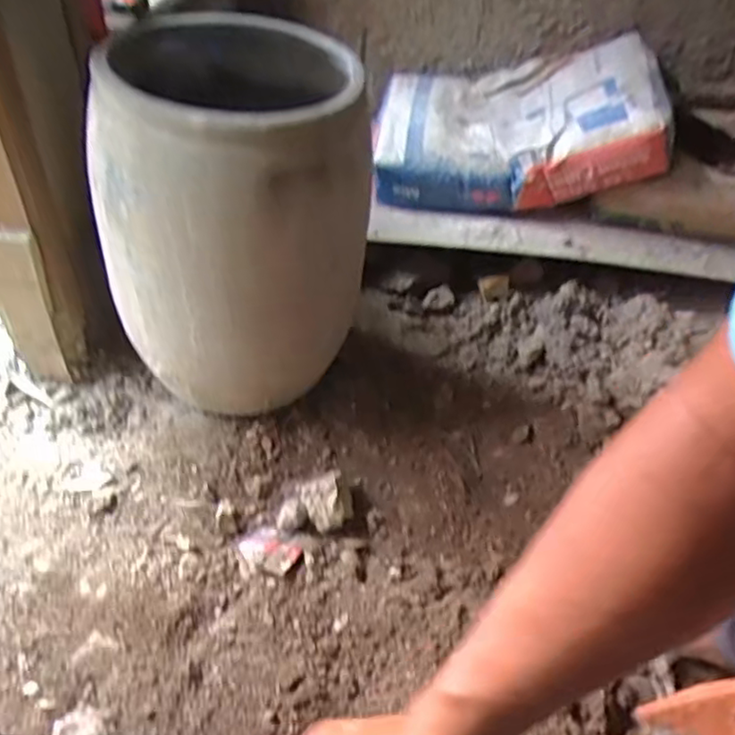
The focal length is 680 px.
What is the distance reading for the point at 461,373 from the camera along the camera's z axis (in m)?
1.261

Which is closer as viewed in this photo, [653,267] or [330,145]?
[330,145]

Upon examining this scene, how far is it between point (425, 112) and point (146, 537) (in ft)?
3.096

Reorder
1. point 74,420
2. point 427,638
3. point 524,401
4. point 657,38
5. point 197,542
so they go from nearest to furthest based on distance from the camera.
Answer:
point 427,638 < point 197,542 < point 74,420 < point 524,401 < point 657,38

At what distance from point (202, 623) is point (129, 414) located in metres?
0.372

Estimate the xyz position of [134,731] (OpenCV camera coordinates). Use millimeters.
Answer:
(-251, 392, 728)

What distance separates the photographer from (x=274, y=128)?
75.4 cm

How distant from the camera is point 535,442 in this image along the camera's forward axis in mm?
1119

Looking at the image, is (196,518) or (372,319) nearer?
(196,518)

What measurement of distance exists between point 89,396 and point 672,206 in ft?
3.525

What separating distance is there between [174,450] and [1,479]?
236 millimetres

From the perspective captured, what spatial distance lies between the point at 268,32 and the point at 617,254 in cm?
74.4

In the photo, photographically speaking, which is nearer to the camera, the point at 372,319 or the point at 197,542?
the point at 197,542

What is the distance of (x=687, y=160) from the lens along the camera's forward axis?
1.245 meters

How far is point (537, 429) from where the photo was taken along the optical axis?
1132 mm

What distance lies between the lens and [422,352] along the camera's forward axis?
128.3cm

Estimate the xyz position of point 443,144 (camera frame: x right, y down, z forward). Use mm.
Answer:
(147, -432, 1316)

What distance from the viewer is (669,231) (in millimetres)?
1270

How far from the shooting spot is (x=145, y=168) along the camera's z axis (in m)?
0.760

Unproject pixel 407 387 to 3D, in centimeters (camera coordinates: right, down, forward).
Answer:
(7.1, 3.5, 120.1)

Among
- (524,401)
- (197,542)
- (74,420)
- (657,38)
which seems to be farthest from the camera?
(657,38)

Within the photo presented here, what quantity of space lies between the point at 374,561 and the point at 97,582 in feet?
1.171

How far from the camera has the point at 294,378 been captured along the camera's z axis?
1048 millimetres
